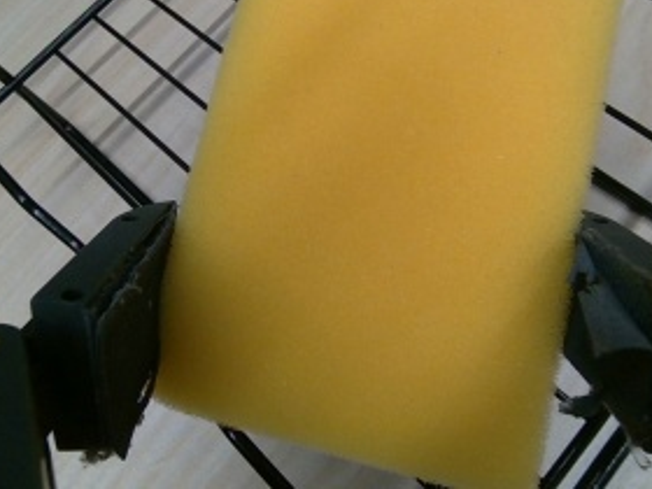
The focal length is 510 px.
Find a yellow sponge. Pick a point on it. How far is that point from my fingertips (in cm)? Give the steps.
Where the fingertips would meet: pixel (357, 243), depth ≈ 11.4 cm
Yellow sponge: pixel (366, 292), depth ≈ 8.2 cm
Forward = object depth - fingertip depth = 8.2 - 11.4 = -3.2 cm
Right of the fingertips ≈ -0.1 cm
Down from the fingertips ≈ 0.6 cm
Straight-line distance = sqrt(forward^2 + right^2 + down^2) = sqrt((-3.2)^2 + (-0.1)^2 + 0.6^2) = 3.3 cm
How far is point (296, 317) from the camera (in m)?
0.083
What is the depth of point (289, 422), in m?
0.082
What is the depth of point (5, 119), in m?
0.206
